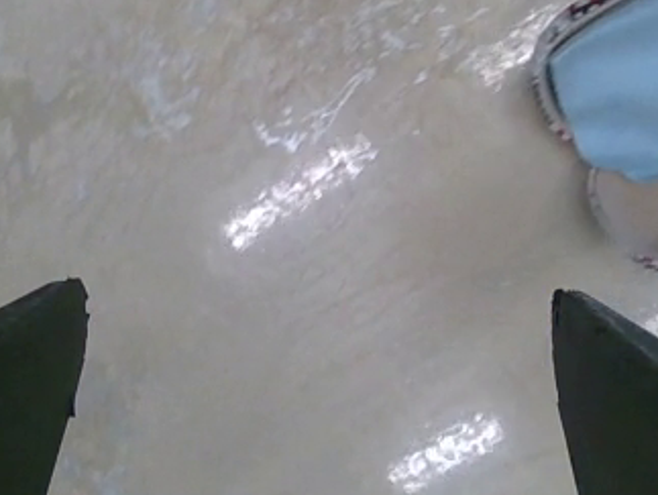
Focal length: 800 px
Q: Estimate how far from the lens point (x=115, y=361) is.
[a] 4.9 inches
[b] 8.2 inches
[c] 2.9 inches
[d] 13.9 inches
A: d
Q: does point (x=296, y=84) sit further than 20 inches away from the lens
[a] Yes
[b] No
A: b
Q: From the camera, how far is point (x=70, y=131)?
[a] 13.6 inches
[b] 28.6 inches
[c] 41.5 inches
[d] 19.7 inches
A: a
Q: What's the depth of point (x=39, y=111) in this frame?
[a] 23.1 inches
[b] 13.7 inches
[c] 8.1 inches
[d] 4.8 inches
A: b
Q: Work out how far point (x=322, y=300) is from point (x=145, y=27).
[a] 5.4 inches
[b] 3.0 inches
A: a
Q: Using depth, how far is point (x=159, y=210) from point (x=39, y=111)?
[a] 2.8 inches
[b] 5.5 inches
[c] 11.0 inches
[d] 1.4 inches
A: a
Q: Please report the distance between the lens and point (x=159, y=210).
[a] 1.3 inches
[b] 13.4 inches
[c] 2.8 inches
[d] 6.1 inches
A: b
